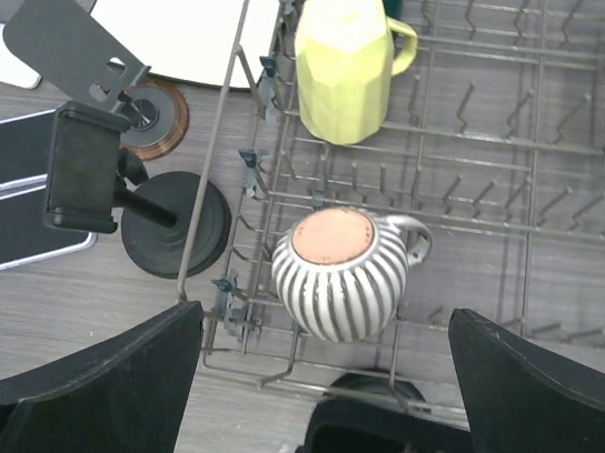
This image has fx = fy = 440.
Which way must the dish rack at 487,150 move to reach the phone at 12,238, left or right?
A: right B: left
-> B
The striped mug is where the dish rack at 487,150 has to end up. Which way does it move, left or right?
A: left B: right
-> A
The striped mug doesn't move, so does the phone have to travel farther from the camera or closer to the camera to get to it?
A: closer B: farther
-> A
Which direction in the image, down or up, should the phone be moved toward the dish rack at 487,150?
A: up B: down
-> A
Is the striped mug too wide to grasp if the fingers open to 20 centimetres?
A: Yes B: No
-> B
